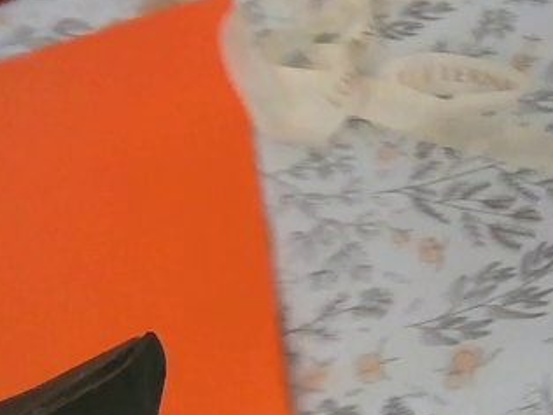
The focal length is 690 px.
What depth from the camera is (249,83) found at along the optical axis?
0.446 metres

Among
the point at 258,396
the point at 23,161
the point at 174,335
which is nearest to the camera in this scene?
the point at 258,396

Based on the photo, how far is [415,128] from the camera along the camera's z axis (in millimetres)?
392

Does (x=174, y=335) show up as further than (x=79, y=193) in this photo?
No

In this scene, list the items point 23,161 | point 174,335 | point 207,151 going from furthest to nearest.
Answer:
point 23,161
point 207,151
point 174,335

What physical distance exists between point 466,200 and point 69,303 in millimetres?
229

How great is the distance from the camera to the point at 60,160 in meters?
0.463

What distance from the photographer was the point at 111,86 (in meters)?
0.482

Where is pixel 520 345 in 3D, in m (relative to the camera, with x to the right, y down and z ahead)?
(0.117, 0.066, 0.314)

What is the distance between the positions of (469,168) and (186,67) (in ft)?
0.665

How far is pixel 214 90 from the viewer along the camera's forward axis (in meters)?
0.453

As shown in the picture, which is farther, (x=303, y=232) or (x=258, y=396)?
(x=303, y=232)

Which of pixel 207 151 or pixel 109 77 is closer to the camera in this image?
pixel 207 151

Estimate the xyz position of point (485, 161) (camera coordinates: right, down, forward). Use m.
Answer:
(0.114, -0.025, 0.368)

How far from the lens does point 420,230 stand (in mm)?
360

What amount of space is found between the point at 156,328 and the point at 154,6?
0.242 meters

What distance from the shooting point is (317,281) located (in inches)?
14.39

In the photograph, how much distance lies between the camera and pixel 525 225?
1.124 feet

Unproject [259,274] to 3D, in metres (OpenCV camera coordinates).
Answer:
(-0.008, 0.036, 0.377)

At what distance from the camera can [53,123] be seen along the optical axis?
481 mm

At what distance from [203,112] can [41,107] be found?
0.120 meters

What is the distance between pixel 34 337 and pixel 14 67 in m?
0.210
